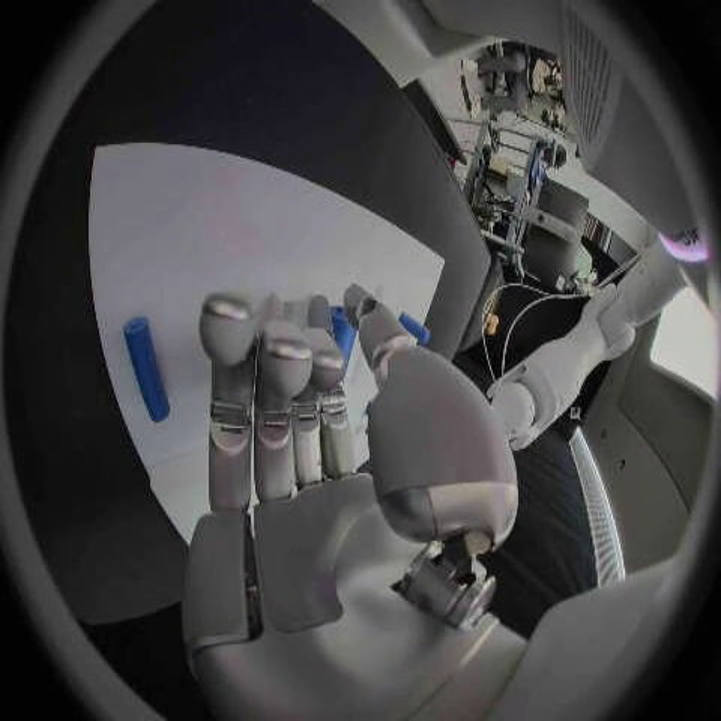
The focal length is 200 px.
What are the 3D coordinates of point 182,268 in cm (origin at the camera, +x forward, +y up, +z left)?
(8.5, 4.2, 9.9)

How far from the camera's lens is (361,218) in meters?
0.160

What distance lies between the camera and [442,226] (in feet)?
0.865

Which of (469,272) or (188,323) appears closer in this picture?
(188,323)

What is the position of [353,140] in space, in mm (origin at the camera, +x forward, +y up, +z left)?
(123, 139, 1)

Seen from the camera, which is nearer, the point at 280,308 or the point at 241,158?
the point at 241,158

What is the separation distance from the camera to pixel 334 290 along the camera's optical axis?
17.5 centimetres

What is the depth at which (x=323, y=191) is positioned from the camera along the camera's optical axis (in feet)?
0.415

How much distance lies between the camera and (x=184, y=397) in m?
0.114

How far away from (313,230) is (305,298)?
4.4 centimetres

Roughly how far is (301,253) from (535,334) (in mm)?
3282

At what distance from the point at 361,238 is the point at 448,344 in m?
0.475

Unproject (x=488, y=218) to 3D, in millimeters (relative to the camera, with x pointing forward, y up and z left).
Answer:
(1108, 799, -943)

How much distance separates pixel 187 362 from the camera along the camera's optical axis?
0.109m

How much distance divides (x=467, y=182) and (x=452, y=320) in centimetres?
110.0

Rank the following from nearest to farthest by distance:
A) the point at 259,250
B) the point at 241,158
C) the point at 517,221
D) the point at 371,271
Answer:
the point at 241,158 < the point at 259,250 < the point at 371,271 < the point at 517,221

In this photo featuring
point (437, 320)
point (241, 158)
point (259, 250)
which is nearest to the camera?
point (241, 158)

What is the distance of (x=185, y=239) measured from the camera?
0.080 metres

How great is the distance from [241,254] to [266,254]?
0.70 inches

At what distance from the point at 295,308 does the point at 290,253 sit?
3.7 centimetres

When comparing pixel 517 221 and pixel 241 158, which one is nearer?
pixel 241 158

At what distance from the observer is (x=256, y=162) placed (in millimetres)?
89

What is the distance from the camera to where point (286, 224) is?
12.0 cm
